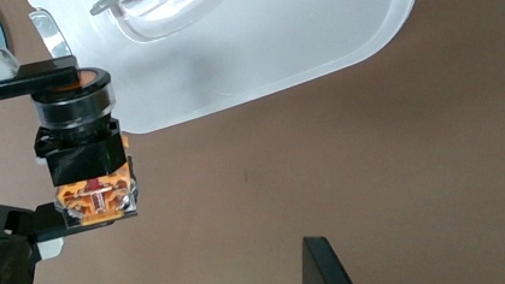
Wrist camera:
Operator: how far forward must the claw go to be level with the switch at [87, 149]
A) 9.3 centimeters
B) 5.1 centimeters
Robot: A) 9.3 centimeters
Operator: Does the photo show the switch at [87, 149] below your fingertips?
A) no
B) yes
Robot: A) no
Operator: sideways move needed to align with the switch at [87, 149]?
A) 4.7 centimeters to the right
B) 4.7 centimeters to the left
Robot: B) 4.7 centimeters to the left
